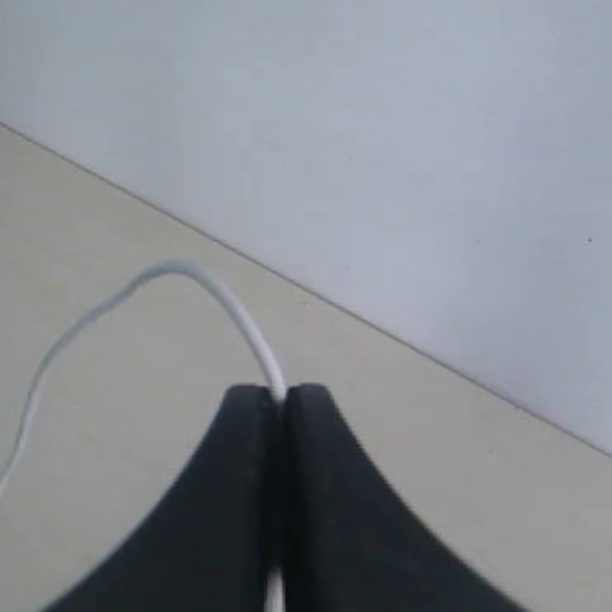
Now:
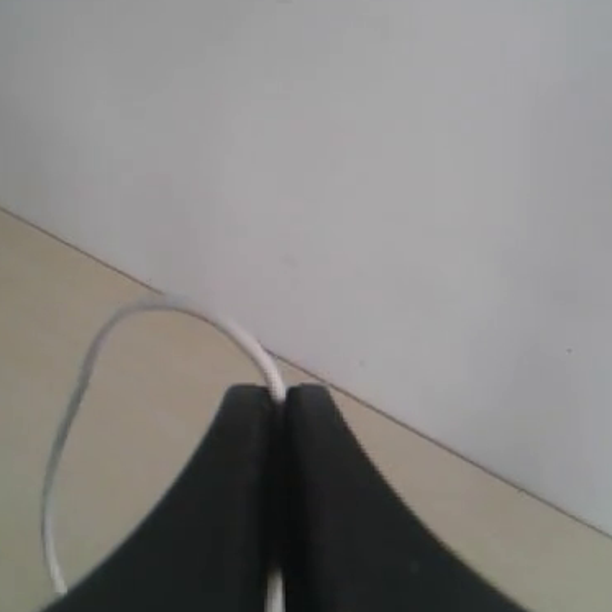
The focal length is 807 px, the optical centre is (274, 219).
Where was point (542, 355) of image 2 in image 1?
[548, 245]
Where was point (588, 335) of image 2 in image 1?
[604, 218]
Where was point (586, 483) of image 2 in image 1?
[586, 394]
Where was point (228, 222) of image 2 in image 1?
[200, 101]
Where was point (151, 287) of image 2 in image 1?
[114, 184]
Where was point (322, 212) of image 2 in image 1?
[307, 83]
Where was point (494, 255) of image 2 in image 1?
[503, 125]
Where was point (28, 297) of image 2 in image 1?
out of view
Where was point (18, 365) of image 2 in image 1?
out of view
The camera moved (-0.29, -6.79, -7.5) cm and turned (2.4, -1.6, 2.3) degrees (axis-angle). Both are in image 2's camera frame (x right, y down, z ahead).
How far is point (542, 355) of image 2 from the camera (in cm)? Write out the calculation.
Same point in image 1: (548, 245)
Lens distortion: small
With the camera's turn undone = (548, 245) rotated by (-2.4, 1.6, -2.3) degrees = (575, 268)
Disparity in y = 268 - 355 = -87 px
Pixels from centre = 268 - 219 = 49 px
Depth = (focal length × move down - pixels from centre × move ahead) / disparity = (807 × (-6.79) - 49 × (-7.5)) / (-87) = (-5479.53 - (-367.5)) / (-87) = -5112.03 / (-87) = 58.8 cm
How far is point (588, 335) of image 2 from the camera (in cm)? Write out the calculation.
Same point in image 1: (604, 218)
Lens distortion: small
With the camera's turn undone = (604, 218) rotated by (-2.4, 1.6, -2.3) degrees = (631, 238)
Disparity in y = 238 - 335 = -97 px
Pixels from centre = 238 - 219 = 19 px
Depth = (focal length × move down - pixels from centre × move ahead) / disparity = (807 × (-6.79) - 19 × (-7.5)) / (-97) = (-5479.53 - (-142.5)) / (-97) = -5337.03 / (-97) = 55.0 cm
